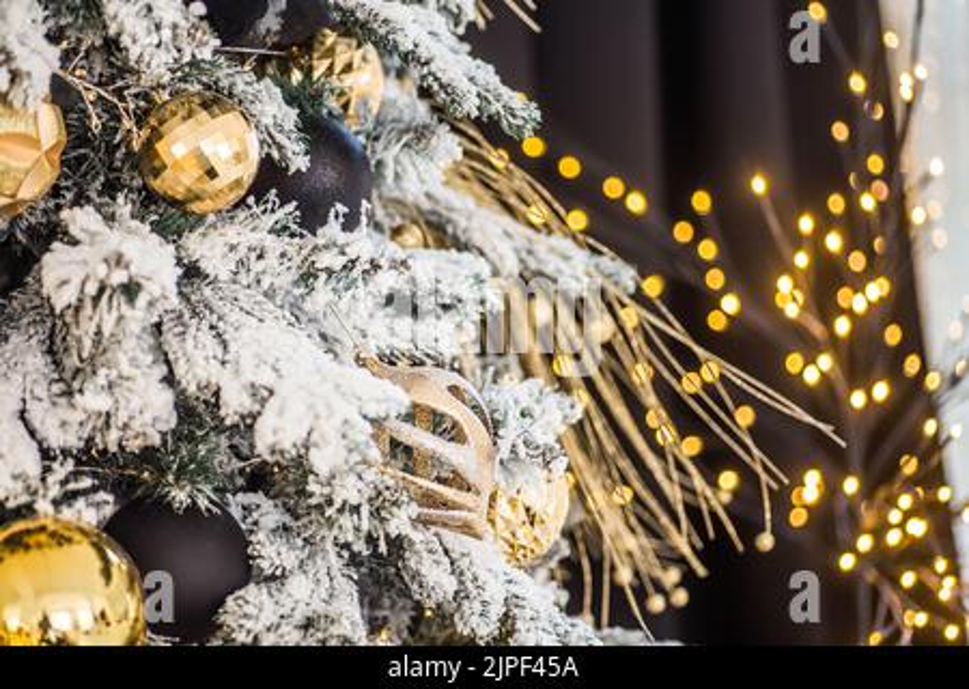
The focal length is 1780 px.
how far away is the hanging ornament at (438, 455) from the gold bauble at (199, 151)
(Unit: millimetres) 266
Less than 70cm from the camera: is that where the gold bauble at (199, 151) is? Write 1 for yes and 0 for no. 0
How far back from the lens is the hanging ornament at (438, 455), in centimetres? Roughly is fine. 122
